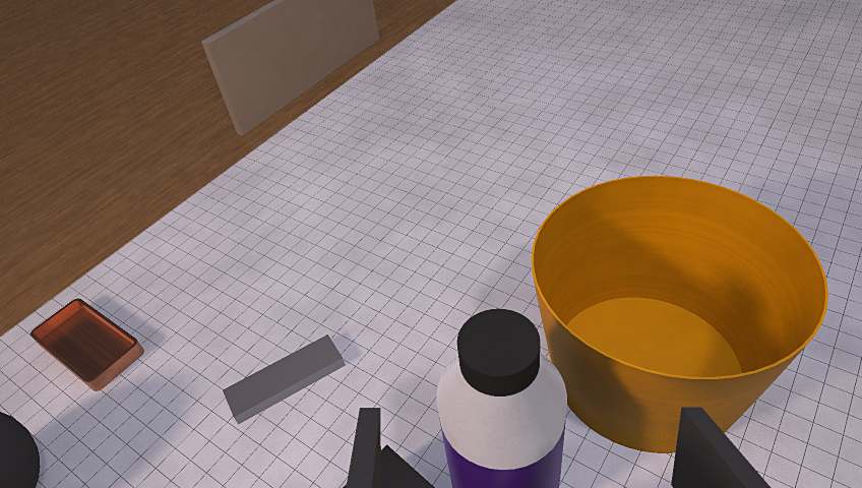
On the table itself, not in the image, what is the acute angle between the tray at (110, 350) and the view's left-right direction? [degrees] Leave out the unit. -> 36
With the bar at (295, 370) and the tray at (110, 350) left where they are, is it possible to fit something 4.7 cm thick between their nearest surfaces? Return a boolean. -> True
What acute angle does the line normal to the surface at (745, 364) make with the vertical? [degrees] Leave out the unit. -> 80
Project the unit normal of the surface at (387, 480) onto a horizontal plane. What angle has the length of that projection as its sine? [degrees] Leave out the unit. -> 0
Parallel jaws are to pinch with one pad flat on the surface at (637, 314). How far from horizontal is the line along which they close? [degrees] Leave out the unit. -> 90
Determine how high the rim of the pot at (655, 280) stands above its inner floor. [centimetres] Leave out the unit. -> 8.3
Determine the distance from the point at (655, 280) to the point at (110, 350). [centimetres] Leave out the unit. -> 34.1
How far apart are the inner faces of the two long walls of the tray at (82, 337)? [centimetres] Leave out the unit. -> 3.2
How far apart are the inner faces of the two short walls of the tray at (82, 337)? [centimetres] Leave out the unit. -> 6.9
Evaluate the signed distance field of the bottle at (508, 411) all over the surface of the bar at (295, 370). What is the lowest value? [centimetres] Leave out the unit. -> 9.0
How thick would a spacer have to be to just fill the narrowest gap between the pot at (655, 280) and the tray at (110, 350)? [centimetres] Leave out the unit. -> 24.9
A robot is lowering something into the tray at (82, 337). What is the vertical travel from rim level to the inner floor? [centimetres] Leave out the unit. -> 0.8
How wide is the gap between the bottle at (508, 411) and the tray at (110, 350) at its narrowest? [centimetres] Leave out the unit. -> 21.3
